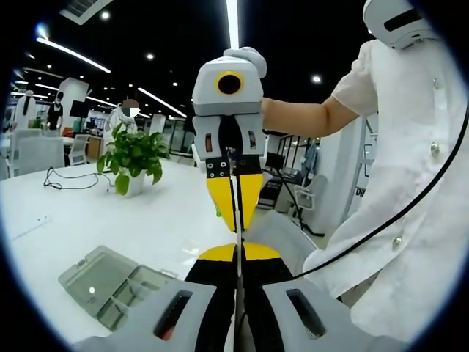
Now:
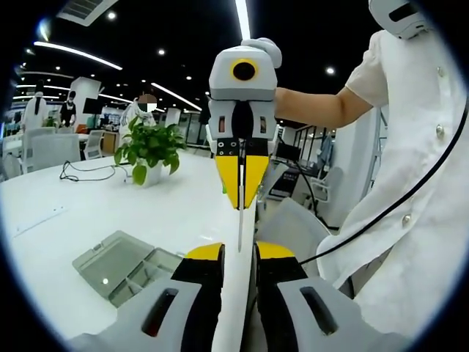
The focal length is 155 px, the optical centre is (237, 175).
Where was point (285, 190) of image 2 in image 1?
[269, 198]
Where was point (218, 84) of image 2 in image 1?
[202, 99]
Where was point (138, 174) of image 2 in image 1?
[121, 184]
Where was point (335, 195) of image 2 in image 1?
[320, 202]
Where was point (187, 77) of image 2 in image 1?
[173, 83]
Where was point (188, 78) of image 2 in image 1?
[175, 84]
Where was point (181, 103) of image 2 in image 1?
[166, 109]
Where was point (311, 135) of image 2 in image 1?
[295, 143]
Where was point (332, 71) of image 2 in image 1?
[318, 79]
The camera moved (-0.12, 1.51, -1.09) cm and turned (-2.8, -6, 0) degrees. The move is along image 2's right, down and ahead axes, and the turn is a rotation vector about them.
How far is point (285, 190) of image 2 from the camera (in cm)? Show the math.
Match in image 1: (269, 198)
Lens distortion: small
Without the rotation = (269, 198) rotated by (2.8, 6, 0) degrees = (286, 191)
Disparity in x = 286 − 285 = 1 px, too small to triangulate
Estimated depth ≈ 297.9 cm
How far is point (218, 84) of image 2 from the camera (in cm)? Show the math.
Match in image 1: (202, 99)
Lens distortion: too large to triangulate
Estimated depth ≈ 14.7 cm
